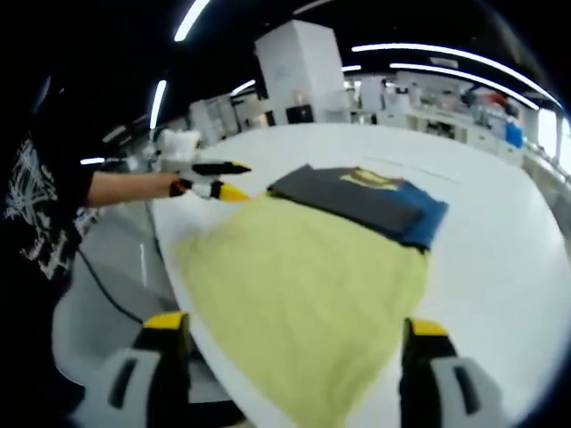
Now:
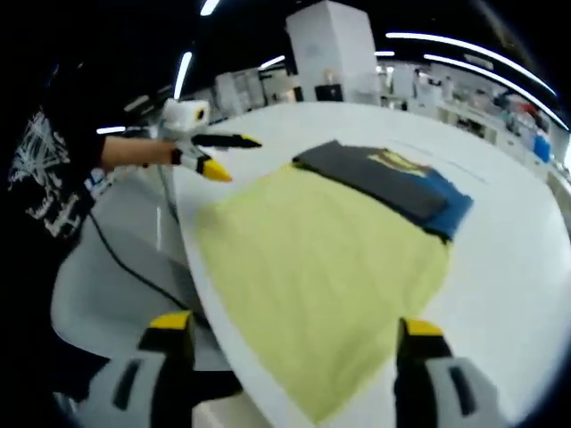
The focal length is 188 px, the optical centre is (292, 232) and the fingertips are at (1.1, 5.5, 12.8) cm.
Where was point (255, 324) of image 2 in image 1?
[245, 352]
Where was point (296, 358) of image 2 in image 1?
[289, 381]
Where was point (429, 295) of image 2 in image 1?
[411, 306]
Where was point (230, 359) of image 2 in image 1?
[225, 385]
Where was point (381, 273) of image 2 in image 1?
[361, 292]
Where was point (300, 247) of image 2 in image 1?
[281, 276]
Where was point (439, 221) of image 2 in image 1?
[415, 232]
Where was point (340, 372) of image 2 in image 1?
[334, 390]
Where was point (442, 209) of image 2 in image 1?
[416, 219]
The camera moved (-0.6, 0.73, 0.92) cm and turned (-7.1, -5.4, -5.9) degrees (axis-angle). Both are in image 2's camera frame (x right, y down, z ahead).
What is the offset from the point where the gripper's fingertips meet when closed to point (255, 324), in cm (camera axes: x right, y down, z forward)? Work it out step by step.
Same point in image 1: (245, 352)
Lens distortion: too large to triangulate
Estimated depth ≈ 16.4 cm
Right of the camera ≈ -3.6 cm
Down from the camera ≈ 8.8 cm
Offset = (right, down, depth) - fingertips = (-3.6, 8.8, 16.4) - (1.1, 5.5, 12.8) = (-4.7, 3.3, 3.6) cm
Between the fingers? no
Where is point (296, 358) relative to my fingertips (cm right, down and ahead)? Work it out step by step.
Same point in image 1: (289, 381)
Lens distortion: too large to triangulate
Estimated depth ≈ 13.4 cm
Right of the camera ≈ 0.3 cm
Down from the camera ≈ 10.7 cm
Offset = (right, down, depth) - fingertips = (0.3, 10.7, 13.4) - (1.1, 5.5, 12.8) = (-0.8, 5.2, 0.6) cm
Between the fingers? no
